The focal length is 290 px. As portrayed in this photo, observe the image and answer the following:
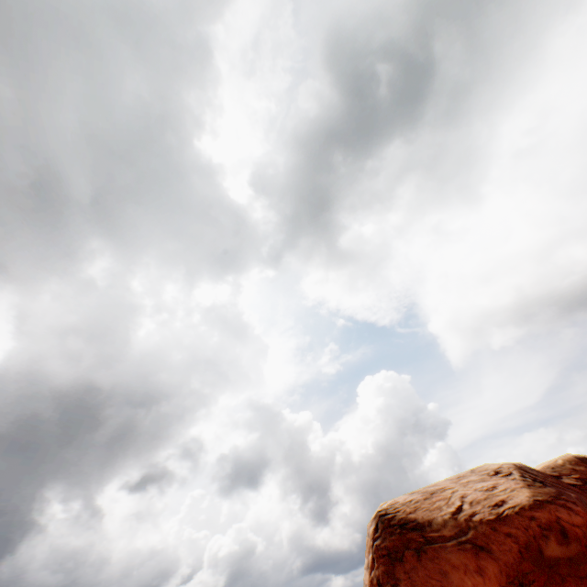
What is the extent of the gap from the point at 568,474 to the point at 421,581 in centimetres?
1339

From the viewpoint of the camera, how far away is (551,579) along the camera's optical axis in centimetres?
1141

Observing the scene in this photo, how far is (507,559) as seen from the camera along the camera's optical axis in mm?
11484

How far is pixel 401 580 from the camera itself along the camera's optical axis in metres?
12.7

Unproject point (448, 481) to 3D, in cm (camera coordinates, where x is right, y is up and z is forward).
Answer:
(954, -1151, 1802)

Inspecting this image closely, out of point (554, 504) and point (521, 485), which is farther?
point (521, 485)

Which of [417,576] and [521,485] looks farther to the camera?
[521,485]

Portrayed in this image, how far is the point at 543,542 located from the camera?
1173 centimetres

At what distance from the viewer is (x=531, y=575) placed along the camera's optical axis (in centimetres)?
1138

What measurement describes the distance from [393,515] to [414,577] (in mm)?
2481

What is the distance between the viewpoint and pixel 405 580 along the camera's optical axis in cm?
1256

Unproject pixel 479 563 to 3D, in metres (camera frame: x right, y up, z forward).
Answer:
(7.33, -10.66, 11.59)

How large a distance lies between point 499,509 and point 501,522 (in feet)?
2.41

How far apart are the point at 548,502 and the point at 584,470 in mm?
9495

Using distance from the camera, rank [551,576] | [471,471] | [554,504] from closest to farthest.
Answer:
[551,576], [554,504], [471,471]

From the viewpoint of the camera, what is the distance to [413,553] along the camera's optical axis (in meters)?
12.9

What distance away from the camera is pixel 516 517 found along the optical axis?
12375 millimetres

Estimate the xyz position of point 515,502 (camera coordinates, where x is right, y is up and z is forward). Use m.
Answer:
(9.96, -9.38, 13.20)

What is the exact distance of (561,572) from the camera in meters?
11.4

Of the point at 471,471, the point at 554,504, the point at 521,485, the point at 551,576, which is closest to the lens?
the point at 551,576

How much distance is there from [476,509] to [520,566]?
227cm

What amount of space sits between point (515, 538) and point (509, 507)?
4.64 ft

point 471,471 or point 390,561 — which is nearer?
point 390,561
